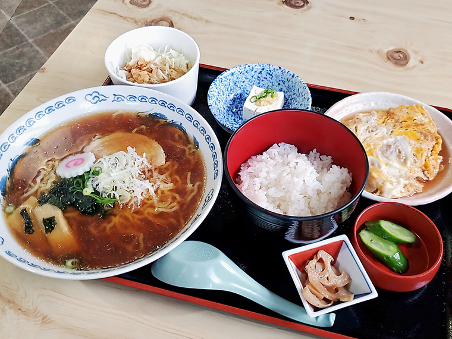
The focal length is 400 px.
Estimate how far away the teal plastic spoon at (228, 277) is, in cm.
34.5
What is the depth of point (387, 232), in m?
0.363
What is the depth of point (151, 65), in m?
0.486
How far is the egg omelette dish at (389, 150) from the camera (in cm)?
43.6
